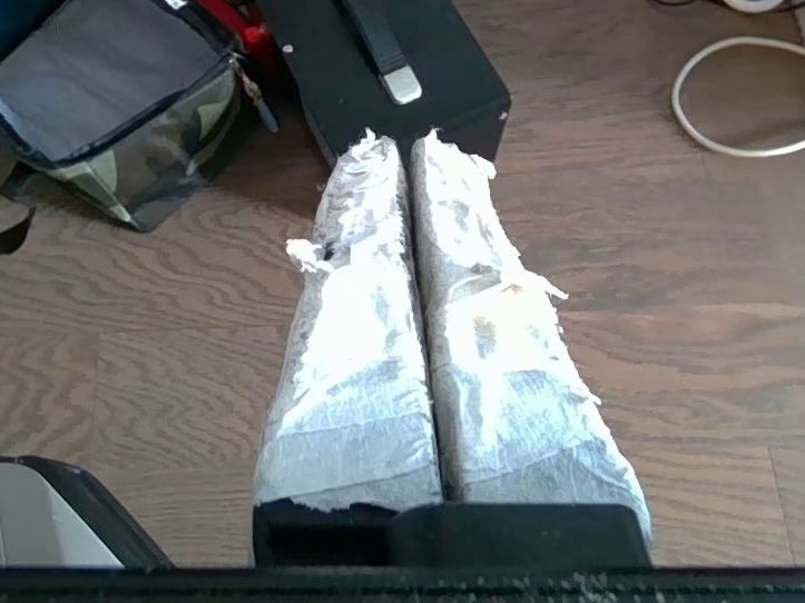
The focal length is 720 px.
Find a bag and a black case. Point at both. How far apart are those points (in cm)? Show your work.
Bag: at (65, 45), depth ≈ 84.4 cm
Black case: at (460, 106), depth ≈ 62.6 cm
Offset in the image plane ≈ 44.2 cm
Depth offset = 84.4 - 62.6 = 21.8 cm
Total distance = sqrt(offset in the image plane^2 + depth offset^2) = sqrt(44.2^2 + 21.8^2) = 49.3 cm
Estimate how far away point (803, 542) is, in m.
0.609
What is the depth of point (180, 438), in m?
0.678
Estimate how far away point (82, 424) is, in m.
0.690
